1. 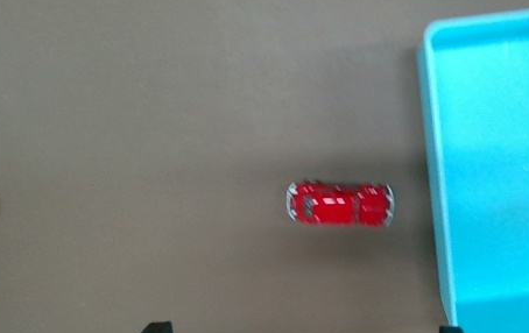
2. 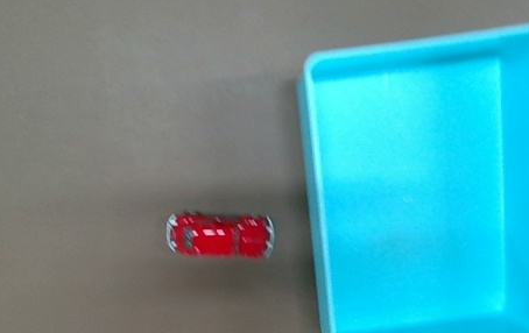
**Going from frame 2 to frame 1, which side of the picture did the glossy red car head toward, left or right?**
Right.

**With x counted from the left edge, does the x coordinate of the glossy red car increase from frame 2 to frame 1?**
Yes.

